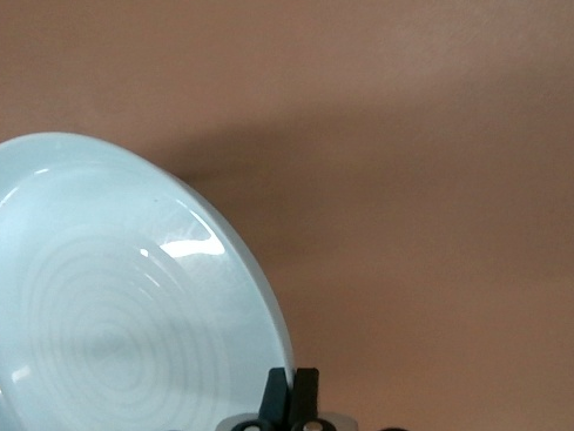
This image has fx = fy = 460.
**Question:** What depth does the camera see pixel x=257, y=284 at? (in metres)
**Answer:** About 0.149 metres.

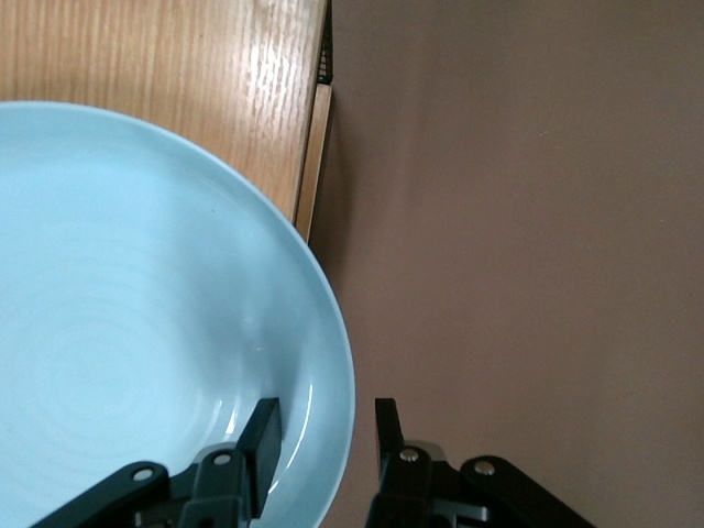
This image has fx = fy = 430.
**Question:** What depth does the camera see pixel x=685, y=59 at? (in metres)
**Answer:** About 0.307 metres.

